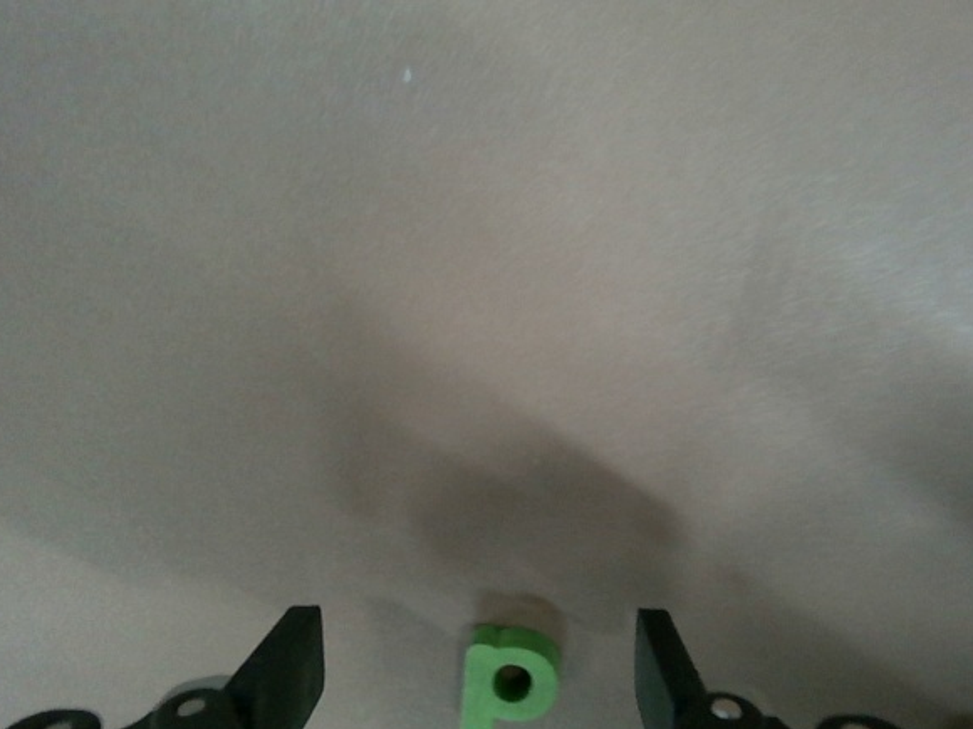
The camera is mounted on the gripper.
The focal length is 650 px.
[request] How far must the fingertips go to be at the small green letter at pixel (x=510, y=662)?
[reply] 0.9 cm.
